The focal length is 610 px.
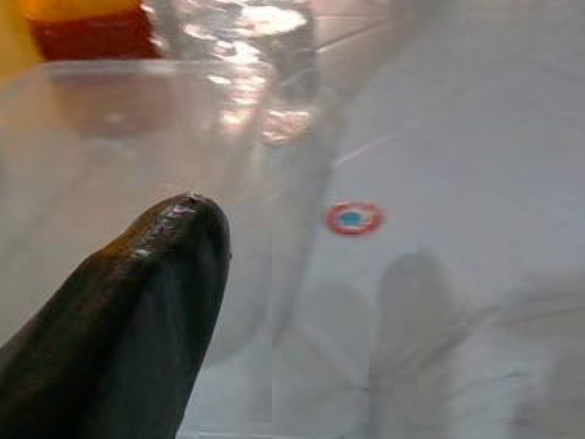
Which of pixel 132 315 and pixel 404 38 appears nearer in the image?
pixel 132 315

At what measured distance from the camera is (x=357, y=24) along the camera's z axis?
15.35 inches

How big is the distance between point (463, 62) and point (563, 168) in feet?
0.388

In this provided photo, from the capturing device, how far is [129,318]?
0.071 meters

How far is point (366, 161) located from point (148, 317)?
0.190 metres

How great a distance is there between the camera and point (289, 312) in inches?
7.42

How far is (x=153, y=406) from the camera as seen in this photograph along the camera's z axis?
0.256 ft

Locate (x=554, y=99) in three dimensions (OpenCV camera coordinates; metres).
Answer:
(0.128, -0.059, 0.283)

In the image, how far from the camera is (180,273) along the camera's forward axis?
0.281ft

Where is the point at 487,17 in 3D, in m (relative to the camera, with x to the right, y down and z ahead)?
(0.130, -0.134, 0.389)

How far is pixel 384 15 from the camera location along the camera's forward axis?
40.6 centimetres

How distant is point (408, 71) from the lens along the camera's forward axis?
32.7cm

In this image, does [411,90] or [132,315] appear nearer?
[132,315]

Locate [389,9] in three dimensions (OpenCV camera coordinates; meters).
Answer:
(0.067, -0.146, 0.415)

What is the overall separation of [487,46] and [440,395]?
25.3cm

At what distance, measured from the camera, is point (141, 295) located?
0.074 m

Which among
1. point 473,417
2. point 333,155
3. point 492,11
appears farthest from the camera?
point 492,11

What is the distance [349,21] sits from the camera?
39.5 cm

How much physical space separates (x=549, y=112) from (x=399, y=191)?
0.096 metres

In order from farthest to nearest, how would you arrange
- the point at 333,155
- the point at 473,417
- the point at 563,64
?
the point at 563,64
the point at 333,155
the point at 473,417

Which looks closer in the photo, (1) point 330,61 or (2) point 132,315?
(2) point 132,315

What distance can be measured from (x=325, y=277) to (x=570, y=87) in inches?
7.10

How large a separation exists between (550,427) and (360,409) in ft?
0.157
